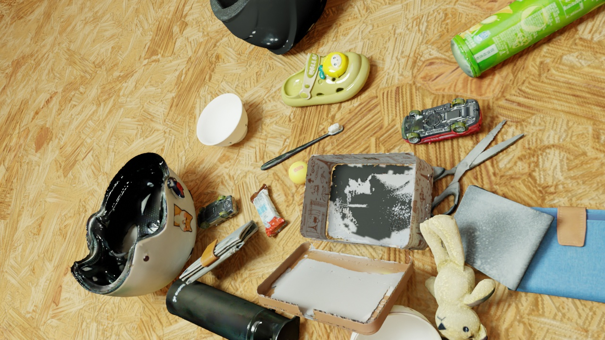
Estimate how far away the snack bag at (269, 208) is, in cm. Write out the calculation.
Opposite edges: (256, 192), (278, 233)
True size across the view ≈ 8.3 cm
Size in the image = √((278 - 256)² + (233 - 192)²) = 47 px
Focal length ≈ 430 px
Depth = focal length · true size / size in the image = 430 · 8.3 / 47 = 75.9 cm
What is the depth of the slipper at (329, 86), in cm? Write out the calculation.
Opposite edges: (285, 81), (368, 76)
True size across the view ≈ 15.4 cm
Size in the image = √((368 - 285)² + (81 - 76)²) = 83 px
Depth = focal length · true size / size in the image = 430 · 15.4 / 83 = 79.8 cm
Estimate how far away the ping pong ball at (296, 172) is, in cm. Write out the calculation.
Opposite edges: (298, 160), (298, 184)
True size across the view ≈ 4.1 cm
Size in the image = 184 - 160 = 24 px
Depth = focal length · true size / size in the image = 430 · 4.1 / 24 = 73.5 cm
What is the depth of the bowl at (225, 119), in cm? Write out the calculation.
Opposite edges: (223, 93), (223, 146)
True size across the view ≈ 10.9 cm
Size in the image = 146 - 93 = 53 px
Depth = focal length · true size / size in the image = 430 · 10.9 / 53 = 88.4 cm
